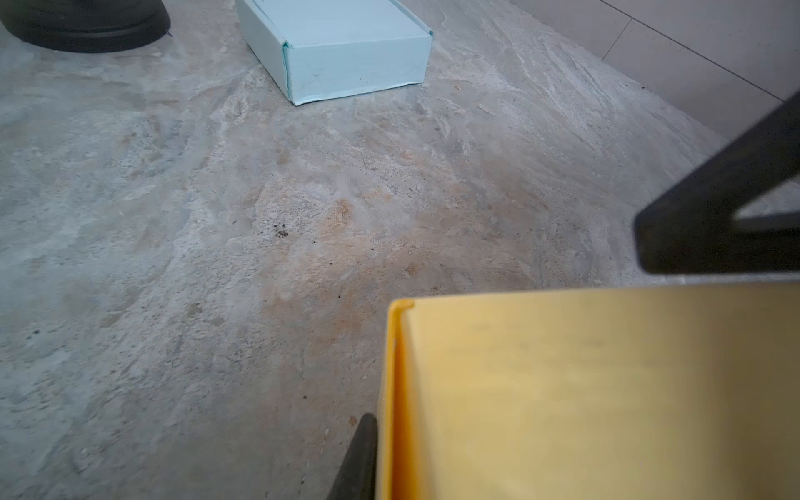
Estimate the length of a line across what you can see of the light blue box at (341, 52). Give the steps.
Physical size: about 16.6 cm
Edges: (254, 52), (429, 52)
Size in the image = 429 - 254 = 175 px
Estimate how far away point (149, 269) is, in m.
0.149
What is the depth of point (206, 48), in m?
0.262
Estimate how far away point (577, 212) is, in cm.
24.6
